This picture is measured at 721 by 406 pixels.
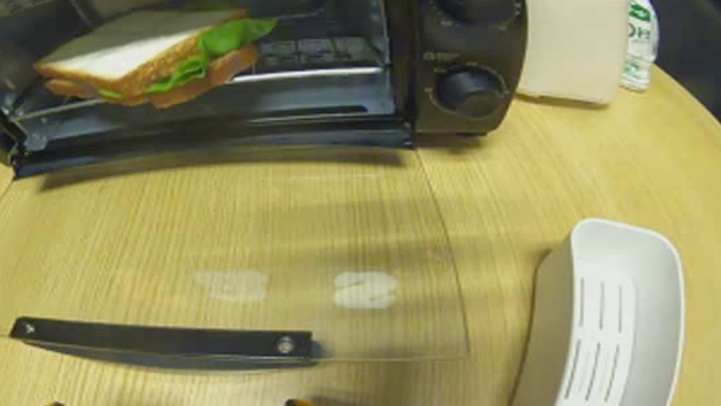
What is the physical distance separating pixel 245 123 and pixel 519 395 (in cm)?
24.7

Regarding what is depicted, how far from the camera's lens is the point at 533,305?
0.230m

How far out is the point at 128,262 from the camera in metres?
0.255

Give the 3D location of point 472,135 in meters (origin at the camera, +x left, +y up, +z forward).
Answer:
(-0.085, 0.056, 0.314)

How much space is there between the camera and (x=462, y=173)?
293mm

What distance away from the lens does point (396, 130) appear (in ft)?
0.910

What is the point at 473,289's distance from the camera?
239 millimetres

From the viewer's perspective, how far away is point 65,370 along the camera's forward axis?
0.660 ft

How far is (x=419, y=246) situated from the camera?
0.843ft

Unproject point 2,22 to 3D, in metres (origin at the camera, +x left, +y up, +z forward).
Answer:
(0.259, 0.187, 0.243)

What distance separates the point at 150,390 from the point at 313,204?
0.160 meters

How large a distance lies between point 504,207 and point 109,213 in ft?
0.901

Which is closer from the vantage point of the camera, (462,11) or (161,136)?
(462,11)

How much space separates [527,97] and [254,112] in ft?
0.758

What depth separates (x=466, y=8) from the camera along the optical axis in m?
0.193

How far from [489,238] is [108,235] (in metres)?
0.254

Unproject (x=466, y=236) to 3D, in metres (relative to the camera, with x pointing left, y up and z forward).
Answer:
(-0.065, -0.020, 0.261)

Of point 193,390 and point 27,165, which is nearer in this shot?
point 193,390

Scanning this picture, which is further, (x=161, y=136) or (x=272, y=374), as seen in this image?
(x=161, y=136)

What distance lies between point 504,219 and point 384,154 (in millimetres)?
94

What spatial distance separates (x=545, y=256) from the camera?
252mm
